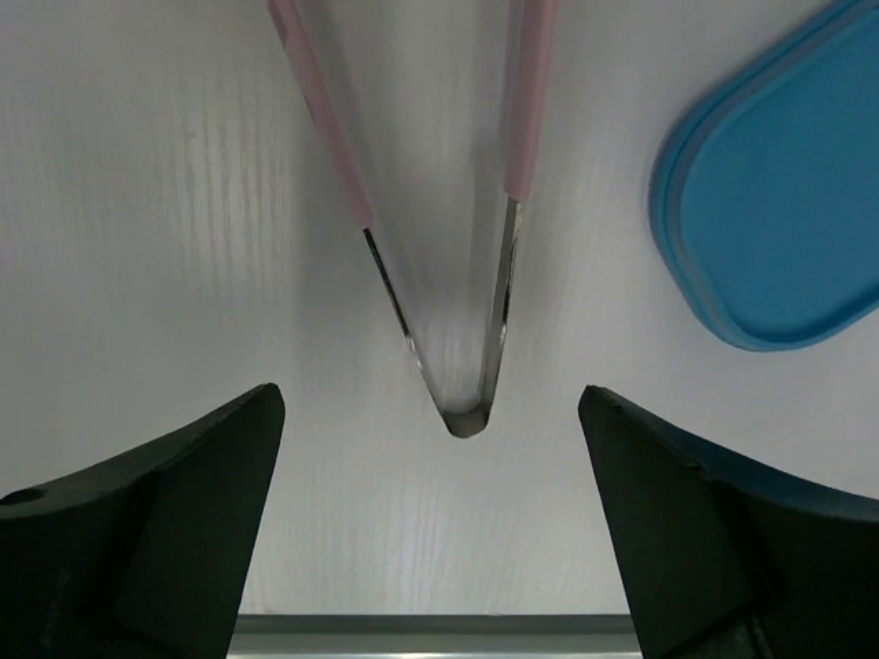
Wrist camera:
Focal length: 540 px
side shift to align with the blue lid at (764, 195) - 11cm to the right
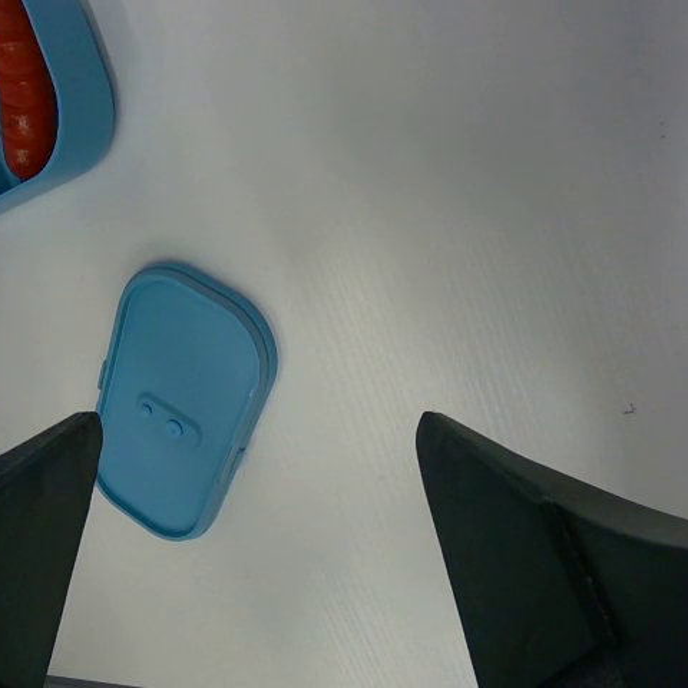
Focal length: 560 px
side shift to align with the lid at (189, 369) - 4cm to the left
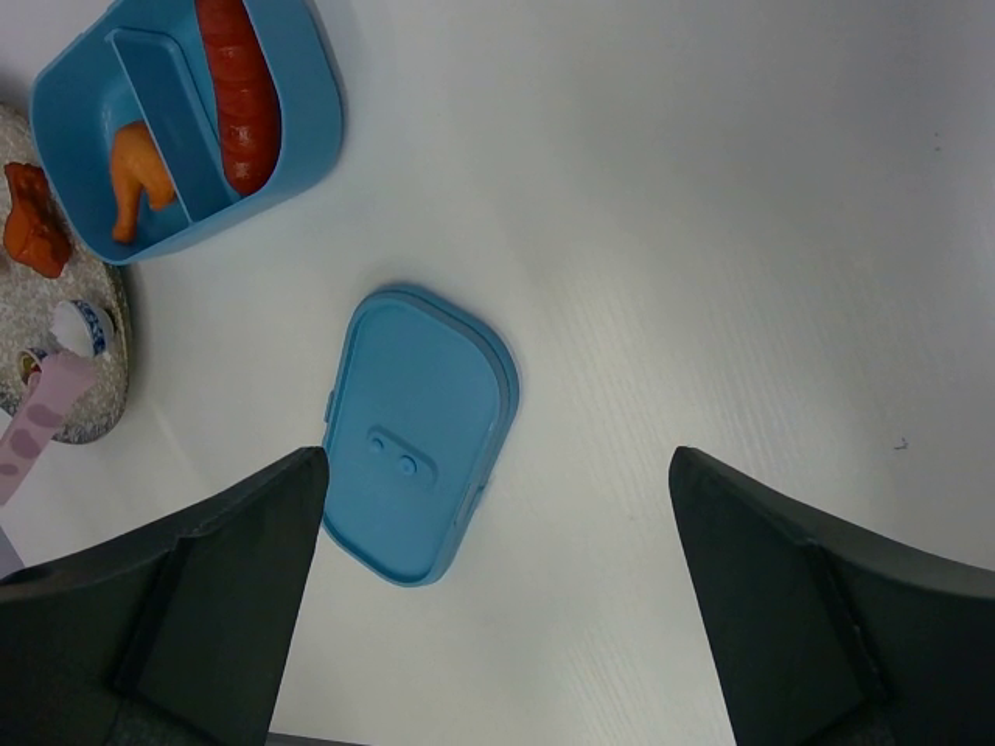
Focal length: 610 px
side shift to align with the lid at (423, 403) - 4cm to the left
